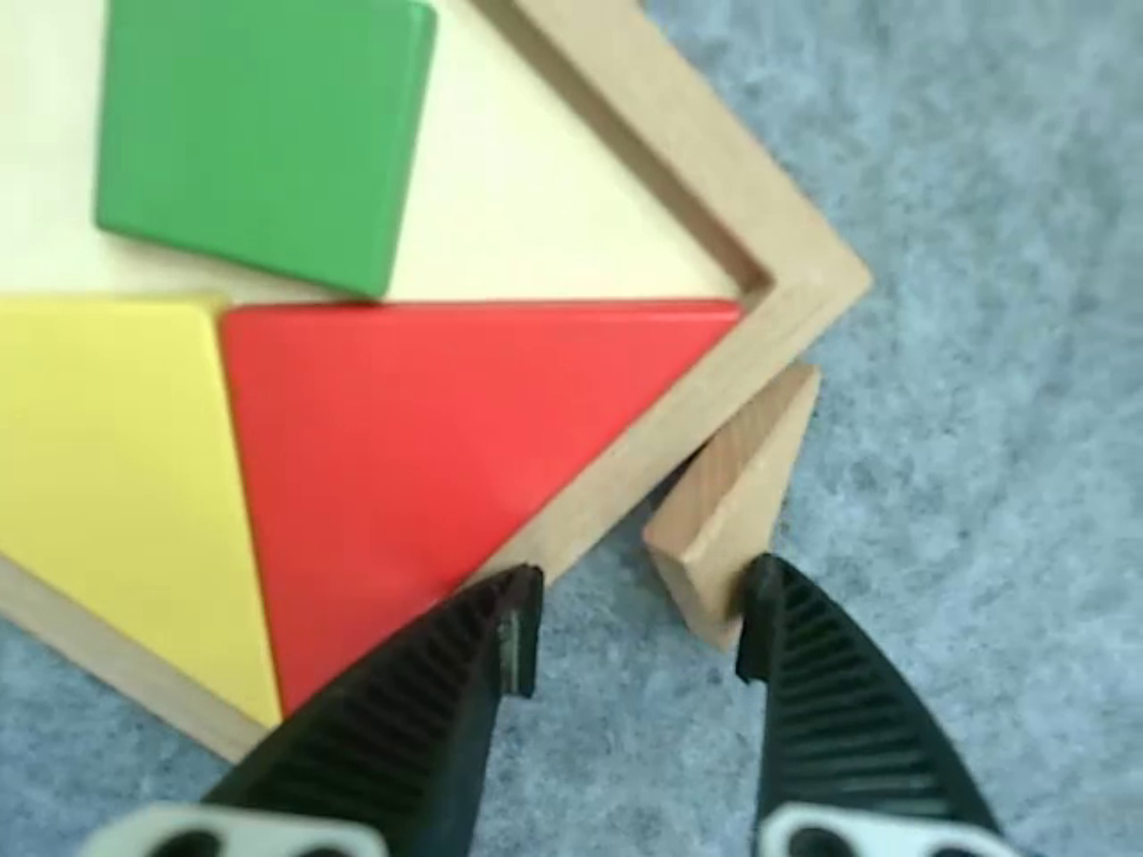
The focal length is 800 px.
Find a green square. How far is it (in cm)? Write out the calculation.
Position in the image: (268, 134)
Opposite edges: (100, 121), (413, 151)
Apparent span = √((413 − 100)² + (151 − 121)²) = 314 px
Physical span ≈ 3.6 cm
Depth = focal length × physical span ÷ apparent span = 800 × 3.6 ÷ 314 = 9.2 cm
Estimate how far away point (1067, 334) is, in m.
0.116
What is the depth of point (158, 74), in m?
0.092
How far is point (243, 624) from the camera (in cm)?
11.7
